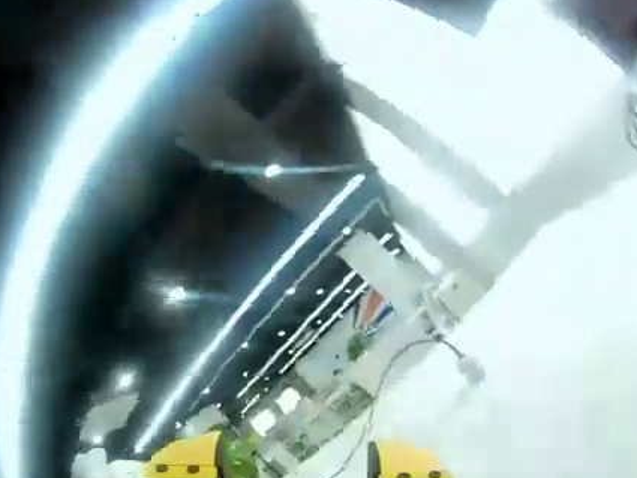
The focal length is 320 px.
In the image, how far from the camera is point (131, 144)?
2033mm

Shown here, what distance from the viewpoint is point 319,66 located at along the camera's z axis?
2607mm

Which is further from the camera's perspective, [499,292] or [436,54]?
[436,54]

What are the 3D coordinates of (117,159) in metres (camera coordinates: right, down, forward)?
(-1.500, -0.666, 2.024)

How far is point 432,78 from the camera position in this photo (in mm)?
1572

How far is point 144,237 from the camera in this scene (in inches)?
104.15

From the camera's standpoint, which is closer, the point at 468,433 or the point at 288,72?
the point at 468,433

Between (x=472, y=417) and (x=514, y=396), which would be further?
(x=472, y=417)

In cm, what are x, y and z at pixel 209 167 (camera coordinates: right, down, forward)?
(-97.2, -67.4, 271.2)

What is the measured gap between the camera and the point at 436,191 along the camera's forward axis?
305.9cm

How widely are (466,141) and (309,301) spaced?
13.290ft

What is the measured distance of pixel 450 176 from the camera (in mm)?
2488

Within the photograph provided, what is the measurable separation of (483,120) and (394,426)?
5.224 ft

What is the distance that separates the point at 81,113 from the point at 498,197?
2730 mm

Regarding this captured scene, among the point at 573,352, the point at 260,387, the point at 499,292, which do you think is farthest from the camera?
the point at 260,387

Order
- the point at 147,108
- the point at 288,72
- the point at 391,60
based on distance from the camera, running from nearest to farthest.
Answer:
the point at 391,60, the point at 147,108, the point at 288,72

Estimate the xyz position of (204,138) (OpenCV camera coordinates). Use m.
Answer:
(-0.948, -0.881, 2.497)

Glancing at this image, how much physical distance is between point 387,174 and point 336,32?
2.458 meters

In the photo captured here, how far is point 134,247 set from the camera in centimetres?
261.4

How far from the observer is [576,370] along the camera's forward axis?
0.747 ft

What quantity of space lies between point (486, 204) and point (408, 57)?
52.30 inches

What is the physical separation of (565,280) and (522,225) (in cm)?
188.3

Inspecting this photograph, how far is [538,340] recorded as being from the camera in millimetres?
370
